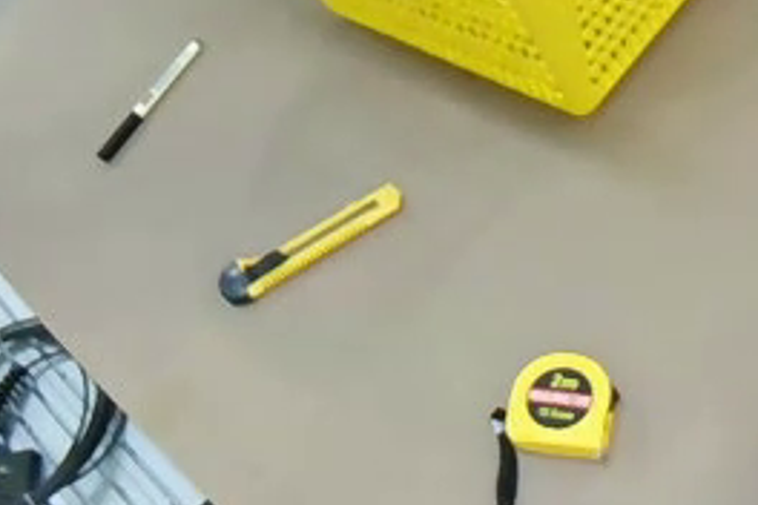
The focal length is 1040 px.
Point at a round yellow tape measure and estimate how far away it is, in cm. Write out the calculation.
Position in the image: (564, 397)
Edges: (500, 446), (610, 384)
Apparent size = sqrt((610 - 500)^2 + (446 - 384)^2) = 126 px
Physical size: about 7.4 cm
Depth = focal length * physical size / apparent size = 1040 * 7.4 / 126 = 61.1 cm
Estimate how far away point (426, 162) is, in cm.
74.7
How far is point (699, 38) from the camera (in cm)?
72.9
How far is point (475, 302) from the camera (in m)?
0.666
